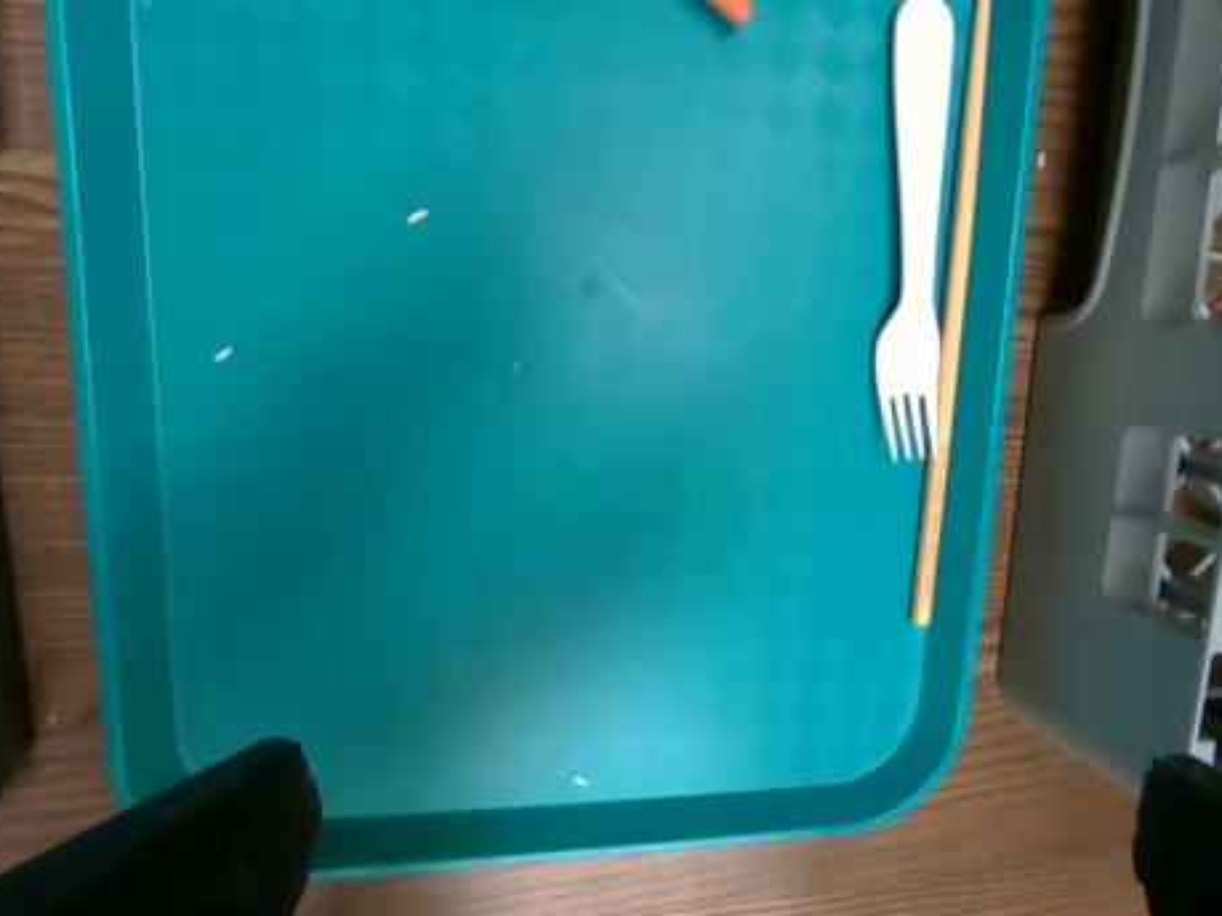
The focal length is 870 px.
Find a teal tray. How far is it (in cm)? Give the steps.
Location: (480, 243)
Edges: (81, 438), (999, 438)
Span in the image = 999 − 81 = 918 px
True span ≈ 30.2 cm
Depth = focal length × true span / span in the image = 870 × 30.2 / 918 = 28.6 cm
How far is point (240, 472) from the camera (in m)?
0.279
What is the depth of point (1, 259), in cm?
25.7
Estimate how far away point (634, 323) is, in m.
0.298
